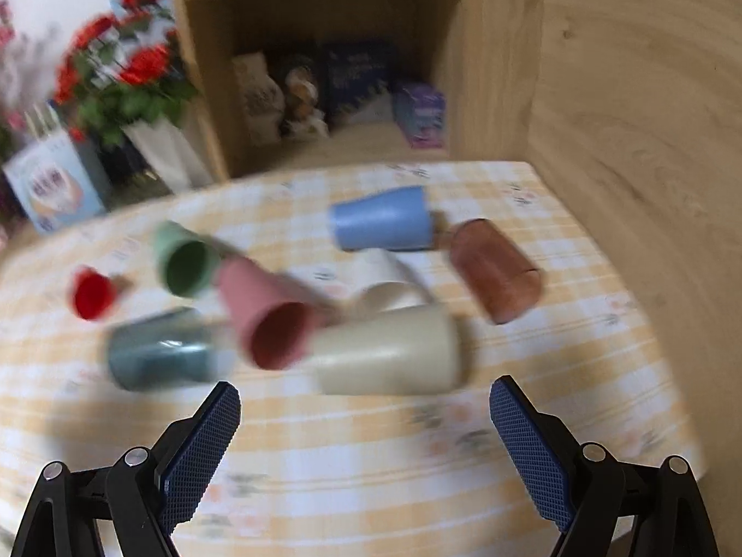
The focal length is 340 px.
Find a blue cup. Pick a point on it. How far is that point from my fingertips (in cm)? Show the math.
Where the fingertips would meet: at (364, 389), depth ≈ 12.9 cm
Blue cup: at (393, 220), depth ≈ 34.8 cm
Forward = object depth − fingertip depth = 34.8 − 12.9 = 21.9 cm
Right of the fingertips ≈ 3.2 cm
Down from the fingertips ≈ -11.6 cm
Straight-line distance = √(forward² + right² + down²) = √(21.9² + 3.2² + (-11.6)²) = 25.0 cm
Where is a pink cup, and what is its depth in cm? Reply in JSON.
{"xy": [280, 331], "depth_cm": 30.8}
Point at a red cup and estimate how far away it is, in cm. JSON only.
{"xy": [93, 289], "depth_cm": 34.3}
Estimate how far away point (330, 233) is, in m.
0.423
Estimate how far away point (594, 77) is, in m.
0.293
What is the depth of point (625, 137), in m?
0.279
